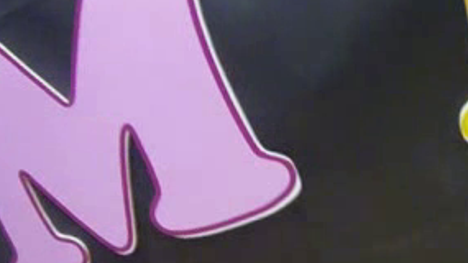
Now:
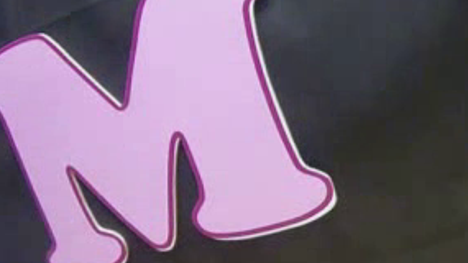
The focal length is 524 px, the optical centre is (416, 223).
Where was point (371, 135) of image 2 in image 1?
[334, 113]
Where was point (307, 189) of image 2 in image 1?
[269, 176]
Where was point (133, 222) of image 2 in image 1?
[91, 225]
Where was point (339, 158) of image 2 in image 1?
[301, 140]
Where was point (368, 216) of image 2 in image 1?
[341, 201]
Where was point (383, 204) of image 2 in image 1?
[356, 187]
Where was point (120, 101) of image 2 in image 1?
[67, 97]
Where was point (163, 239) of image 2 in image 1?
[123, 241]
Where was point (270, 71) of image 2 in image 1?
[218, 51]
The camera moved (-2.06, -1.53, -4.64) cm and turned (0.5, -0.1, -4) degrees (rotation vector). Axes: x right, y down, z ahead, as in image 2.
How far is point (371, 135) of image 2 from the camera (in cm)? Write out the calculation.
Match in image 1: (334, 113)
Lens distortion: too large to triangulate
Depth by eye ≈ 49.2 cm
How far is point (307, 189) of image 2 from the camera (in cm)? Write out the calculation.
Match in image 1: (269, 176)
Lens distortion: too large to triangulate
Depth by eye ≈ 49.7 cm
